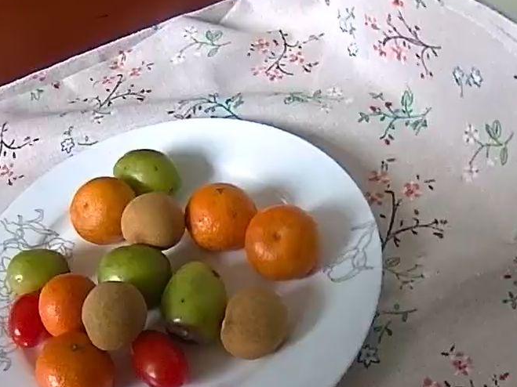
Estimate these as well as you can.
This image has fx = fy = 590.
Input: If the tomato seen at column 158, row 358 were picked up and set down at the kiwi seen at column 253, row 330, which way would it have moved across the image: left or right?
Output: right
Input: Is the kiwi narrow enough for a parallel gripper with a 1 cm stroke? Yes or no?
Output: no
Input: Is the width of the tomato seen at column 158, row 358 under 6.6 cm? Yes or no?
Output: yes
